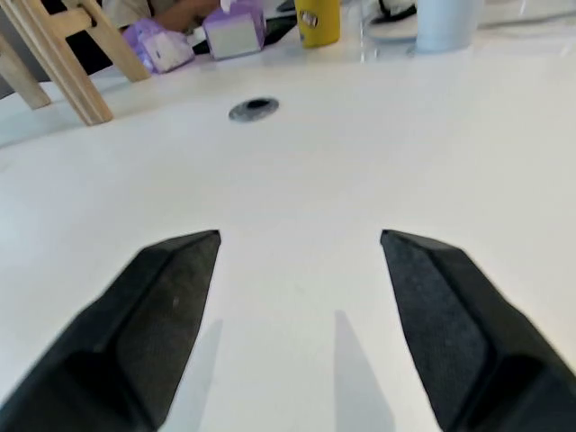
1. Find which of the spot at pixel (572, 86) and the spot at pixel (357, 410) lies farther from the camera.
The spot at pixel (572, 86)
2. What is the distance between the camera and the spot at pixel (130, 51)?
About 0.468 meters
3. How far away from the viewer does the spot at pixel (40, 86) sit?
About 0.518 meters
4. What depth does the camera see the spot at pixel (277, 41) at?
About 0.570 meters
5. Guess how far the spot at pixel (319, 322) is from the lens.
About 0.128 meters
6. How far away from the viewer does the spot at pixel (146, 310) sit?
About 0.059 meters
